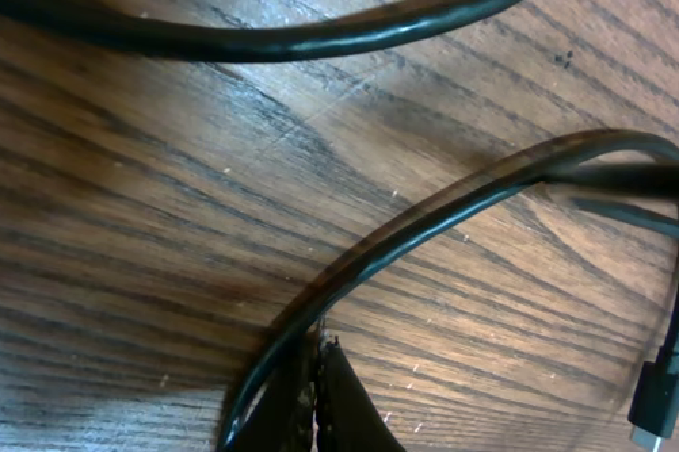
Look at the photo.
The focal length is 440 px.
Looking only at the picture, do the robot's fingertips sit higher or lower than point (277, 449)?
higher

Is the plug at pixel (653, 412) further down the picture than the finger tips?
yes

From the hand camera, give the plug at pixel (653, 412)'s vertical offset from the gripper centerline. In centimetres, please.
down: 5.5 cm

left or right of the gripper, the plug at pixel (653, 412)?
right

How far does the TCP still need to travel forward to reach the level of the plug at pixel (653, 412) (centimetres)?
about 3.3 cm

